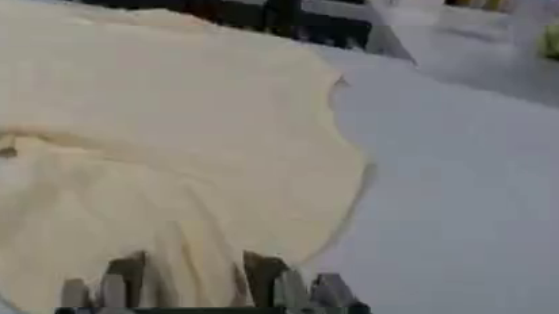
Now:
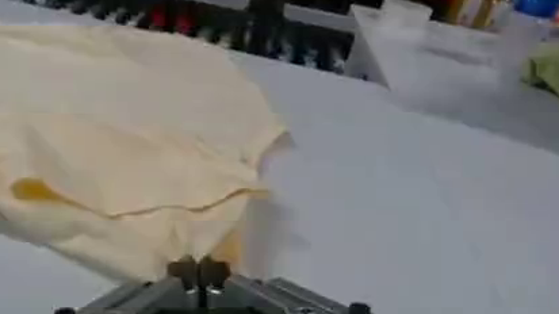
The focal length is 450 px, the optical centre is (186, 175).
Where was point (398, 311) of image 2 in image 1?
[456, 229]
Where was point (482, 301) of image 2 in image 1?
[523, 222]
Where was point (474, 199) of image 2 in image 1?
[506, 150]
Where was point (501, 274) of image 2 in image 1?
[537, 203]
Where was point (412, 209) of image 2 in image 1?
[454, 158]
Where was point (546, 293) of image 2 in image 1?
out of view
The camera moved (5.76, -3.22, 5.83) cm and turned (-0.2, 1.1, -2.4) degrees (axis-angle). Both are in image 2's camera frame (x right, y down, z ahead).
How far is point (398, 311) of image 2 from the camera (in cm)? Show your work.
Match in image 1: (456, 229)
Lens distortion: small
Without the rotation = (456, 229) rotated by (0.2, -1.1, 2.4) degrees = (442, 238)
Parallax in y = 238 - 311 = -73 px
Pixels from centre = 238 - 175 = 63 px
Depth = (focal length * move down - pixels from centre * move ahead) / parallax = (450 * (-3.22) - 63 * 5.83) / (-73) = (-1449 - 367.29) / (-73) = -1816.29 / (-73) = 24.9 cm
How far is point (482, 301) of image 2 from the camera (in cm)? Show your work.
Match in image 1: (523, 222)
Lens distortion: small
Without the rotation = (523, 222) rotated by (0.2, -1.1, 2.4) degrees = (507, 233)
Parallax in y = 233 - 301 = -68 px
Pixels from centre = 233 - 175 = 58 px
Depth = (focal length * move down - pixels from centre * move ahead) / parallax = (450 * (-3.22) - 58 * 5.83) / (-68) = (-1449 - 338.14) / (-68) = -1787.14 / (-68) = 26.3 cm
